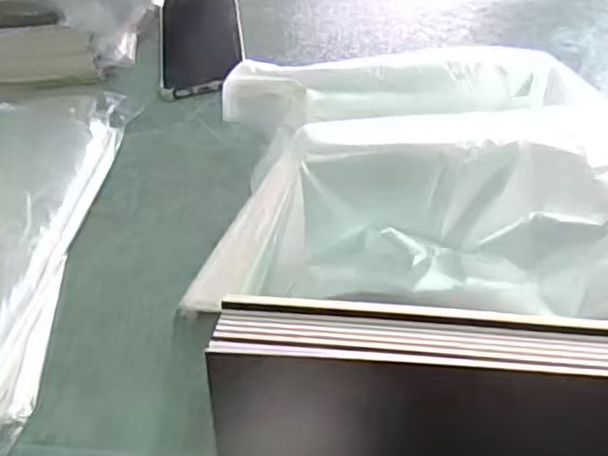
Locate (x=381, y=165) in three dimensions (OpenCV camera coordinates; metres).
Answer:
(0.045, -0.036, 0.390)

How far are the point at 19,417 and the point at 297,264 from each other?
0.668 feet

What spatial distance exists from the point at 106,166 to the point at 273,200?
22.4 cm

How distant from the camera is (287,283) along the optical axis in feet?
1.295

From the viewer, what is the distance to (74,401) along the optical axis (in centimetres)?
43.3

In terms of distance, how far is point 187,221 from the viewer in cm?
53.3

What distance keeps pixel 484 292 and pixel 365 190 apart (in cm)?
9.1

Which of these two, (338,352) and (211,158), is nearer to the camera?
(338,352)

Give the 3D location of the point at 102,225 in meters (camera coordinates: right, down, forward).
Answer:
(-0.157, -0.001, 0.529)

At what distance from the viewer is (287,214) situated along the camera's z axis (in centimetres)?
39.7

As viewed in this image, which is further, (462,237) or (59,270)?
(59,270)

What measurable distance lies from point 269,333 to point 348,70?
0.703 ft

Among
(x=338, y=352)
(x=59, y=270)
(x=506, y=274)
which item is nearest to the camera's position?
(x=338, y=352)

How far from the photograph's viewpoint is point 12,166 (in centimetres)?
56.0

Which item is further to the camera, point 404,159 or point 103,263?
point 103,263

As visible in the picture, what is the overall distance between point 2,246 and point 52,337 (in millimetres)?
88

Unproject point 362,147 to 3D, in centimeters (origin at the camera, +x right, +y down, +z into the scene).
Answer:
(3.4, -4.6, 38.8)

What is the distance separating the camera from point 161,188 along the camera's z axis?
55.3cm

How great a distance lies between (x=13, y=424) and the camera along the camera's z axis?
1.388ft

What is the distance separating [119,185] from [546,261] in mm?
346

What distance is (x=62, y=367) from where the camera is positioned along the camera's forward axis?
1.473 ft

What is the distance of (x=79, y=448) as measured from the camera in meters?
0.412

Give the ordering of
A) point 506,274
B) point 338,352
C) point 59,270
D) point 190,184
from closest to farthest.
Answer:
point 338,352 → point 506,274 → point 59,270 → point 190,184
